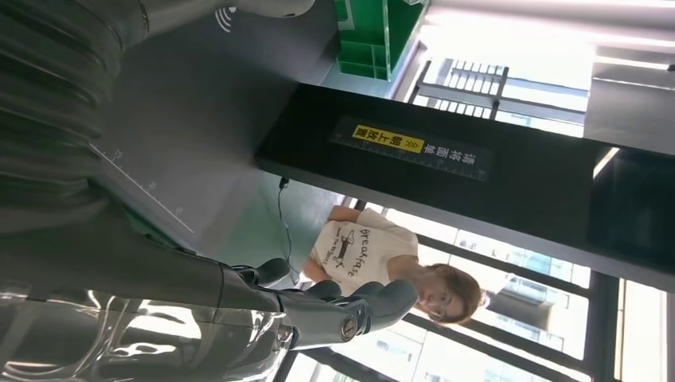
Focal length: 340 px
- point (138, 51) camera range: 0.294 m
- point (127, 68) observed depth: 0.290 m
